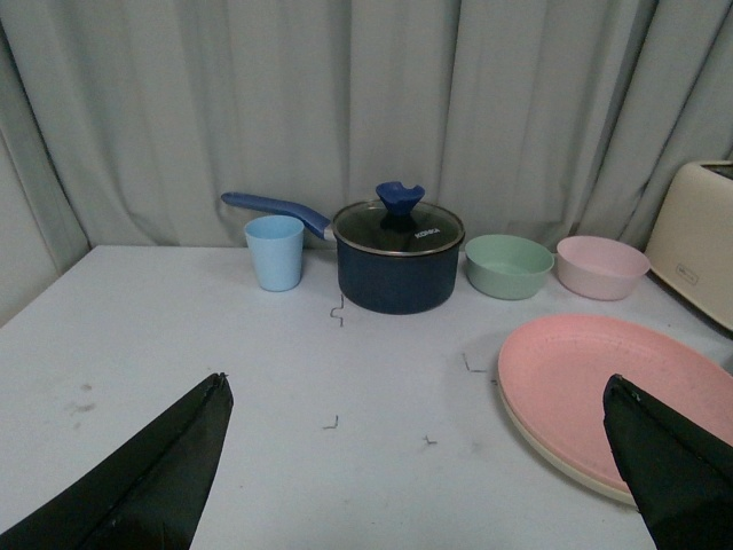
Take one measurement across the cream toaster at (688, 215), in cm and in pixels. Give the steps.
Physical size ≈ 18.0 cm
Endpoints: (688, 164), (688, 300)
Size in pixels = 300 - 164 = 136 px
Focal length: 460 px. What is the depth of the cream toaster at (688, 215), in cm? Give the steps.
Depth = focal length × physical size / size in pixels = 460 × 18.0 / 136 = 60.9 cm
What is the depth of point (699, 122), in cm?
58.1
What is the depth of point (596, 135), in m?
0.587
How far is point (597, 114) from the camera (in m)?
0.571
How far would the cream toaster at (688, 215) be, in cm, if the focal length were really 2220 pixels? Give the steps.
Depth = focal length × physical size / size in pixels = 2220 × 18.0 / 136 = 293.8 cm
